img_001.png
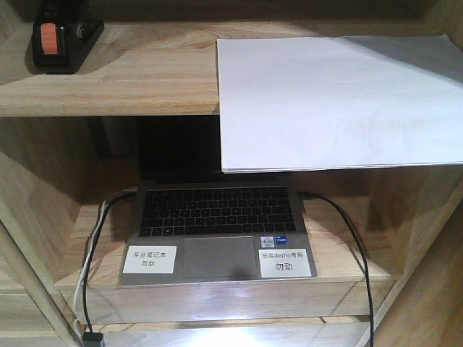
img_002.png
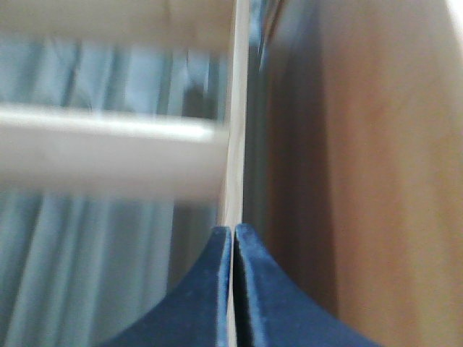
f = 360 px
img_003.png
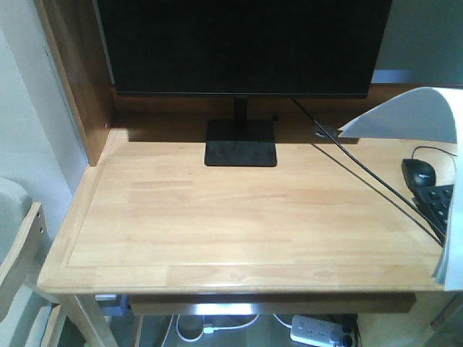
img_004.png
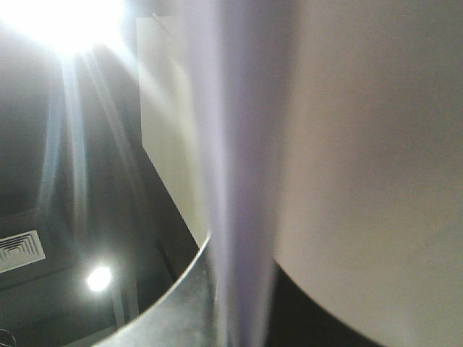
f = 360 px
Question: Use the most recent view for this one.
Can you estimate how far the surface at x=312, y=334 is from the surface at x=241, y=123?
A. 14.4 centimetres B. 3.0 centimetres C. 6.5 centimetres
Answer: A

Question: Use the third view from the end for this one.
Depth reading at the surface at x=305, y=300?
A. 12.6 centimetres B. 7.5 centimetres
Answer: B

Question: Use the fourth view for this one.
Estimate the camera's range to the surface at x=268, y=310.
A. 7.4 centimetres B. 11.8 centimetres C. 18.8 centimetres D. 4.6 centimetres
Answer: A

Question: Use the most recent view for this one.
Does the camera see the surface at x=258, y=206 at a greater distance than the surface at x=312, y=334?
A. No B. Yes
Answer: B

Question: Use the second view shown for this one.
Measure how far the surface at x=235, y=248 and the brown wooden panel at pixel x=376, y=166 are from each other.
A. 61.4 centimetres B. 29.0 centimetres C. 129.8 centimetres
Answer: B

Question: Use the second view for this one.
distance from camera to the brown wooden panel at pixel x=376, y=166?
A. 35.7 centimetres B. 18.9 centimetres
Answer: A

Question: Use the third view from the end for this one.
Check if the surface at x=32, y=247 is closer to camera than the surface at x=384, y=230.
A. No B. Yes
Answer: A

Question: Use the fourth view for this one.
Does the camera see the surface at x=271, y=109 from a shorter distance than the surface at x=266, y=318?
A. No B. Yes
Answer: A

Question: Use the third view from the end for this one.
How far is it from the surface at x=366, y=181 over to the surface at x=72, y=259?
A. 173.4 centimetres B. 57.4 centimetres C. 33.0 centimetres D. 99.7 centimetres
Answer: B

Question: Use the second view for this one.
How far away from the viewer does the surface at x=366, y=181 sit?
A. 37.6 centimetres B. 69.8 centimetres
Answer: A

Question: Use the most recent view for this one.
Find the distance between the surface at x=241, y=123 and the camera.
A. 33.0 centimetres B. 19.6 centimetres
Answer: B

